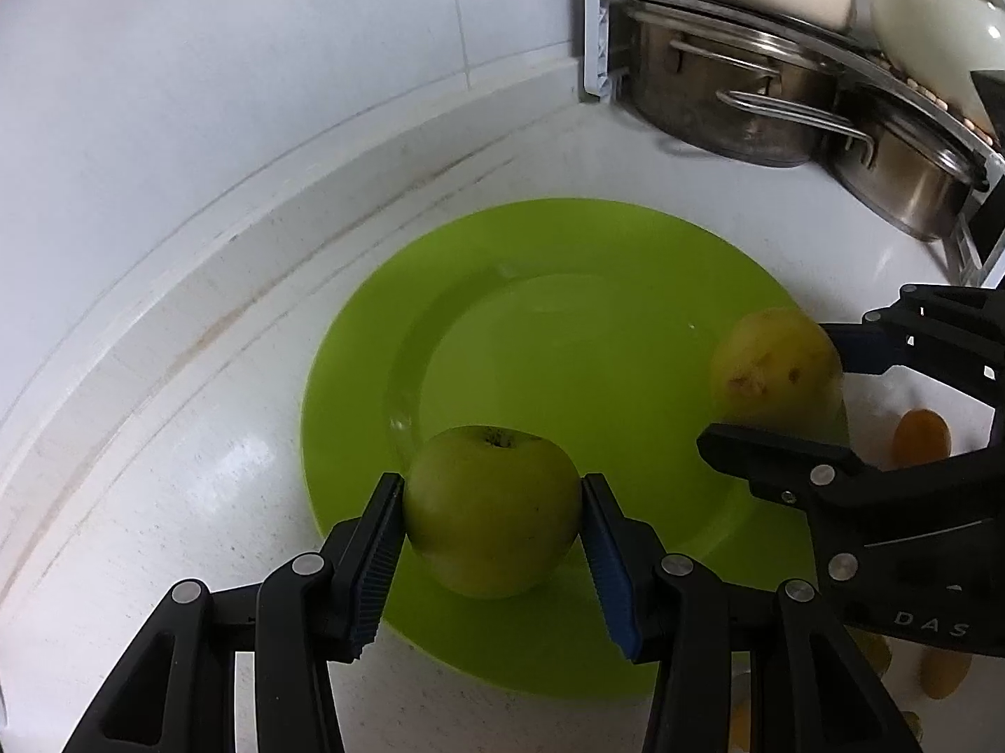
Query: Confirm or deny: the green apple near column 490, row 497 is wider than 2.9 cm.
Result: yes
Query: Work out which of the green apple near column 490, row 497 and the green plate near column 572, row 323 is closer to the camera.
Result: green apple
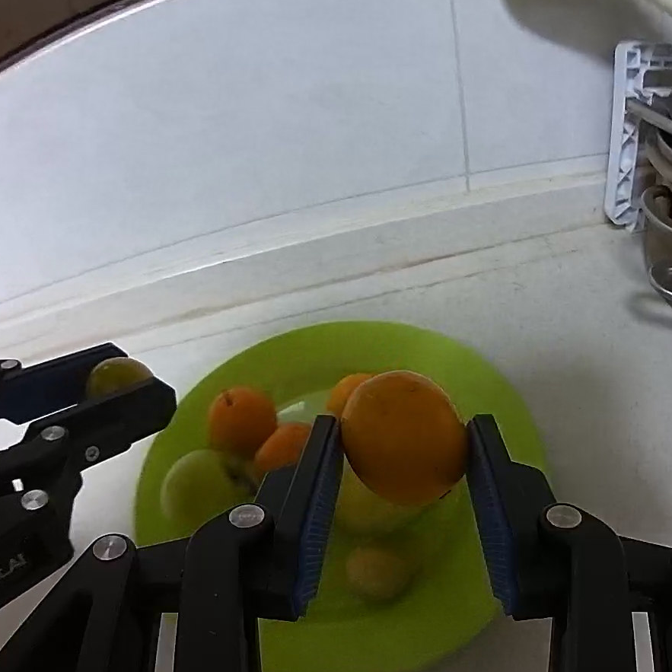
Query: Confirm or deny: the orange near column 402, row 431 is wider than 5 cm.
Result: no
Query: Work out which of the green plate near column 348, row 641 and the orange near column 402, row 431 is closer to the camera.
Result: orange
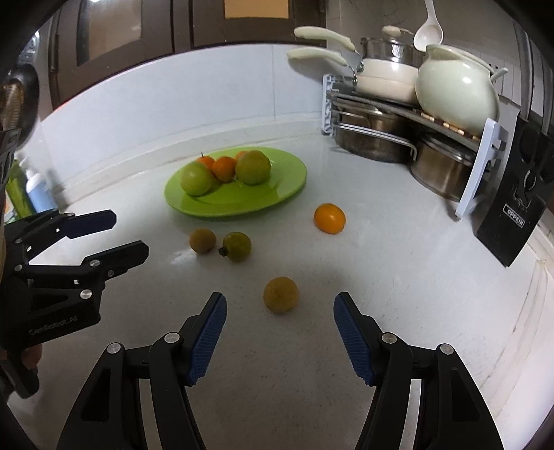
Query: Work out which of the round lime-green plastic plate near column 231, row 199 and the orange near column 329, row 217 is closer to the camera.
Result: orange
